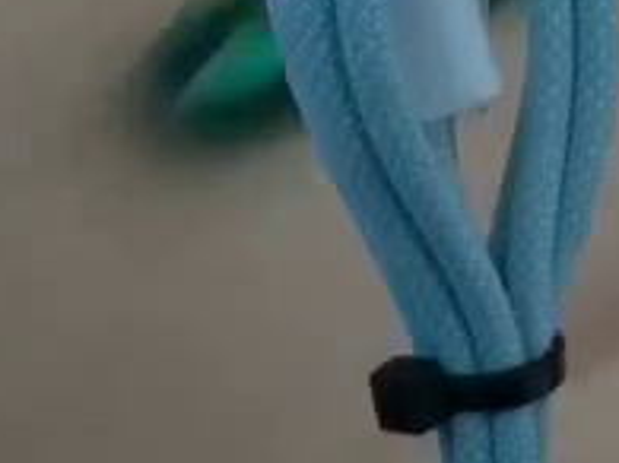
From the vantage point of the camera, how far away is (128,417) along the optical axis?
16.1 centimetres

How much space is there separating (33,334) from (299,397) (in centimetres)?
4.4

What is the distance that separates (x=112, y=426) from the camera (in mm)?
160

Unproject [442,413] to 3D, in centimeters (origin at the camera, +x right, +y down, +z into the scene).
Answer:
(1.2, 1.6, 8.9)

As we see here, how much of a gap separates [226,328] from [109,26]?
4.9 cm

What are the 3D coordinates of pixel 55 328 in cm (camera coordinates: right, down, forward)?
(-3.8, 1.5, 15.7)

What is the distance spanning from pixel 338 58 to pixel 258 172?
0.087m

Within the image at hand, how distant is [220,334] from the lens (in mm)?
166

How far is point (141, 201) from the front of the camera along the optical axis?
162 millimetres

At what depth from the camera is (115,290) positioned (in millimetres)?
160

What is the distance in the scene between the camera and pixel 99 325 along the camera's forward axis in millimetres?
159

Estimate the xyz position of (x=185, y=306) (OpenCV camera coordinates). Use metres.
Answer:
(-0.019, 0.012, 0.164)

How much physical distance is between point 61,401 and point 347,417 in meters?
0.047

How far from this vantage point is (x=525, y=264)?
0.089 m

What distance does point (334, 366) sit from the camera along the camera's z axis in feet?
0.568

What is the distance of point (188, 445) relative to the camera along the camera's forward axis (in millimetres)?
164

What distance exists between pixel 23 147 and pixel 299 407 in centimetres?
5.9

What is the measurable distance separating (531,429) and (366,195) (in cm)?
2.6
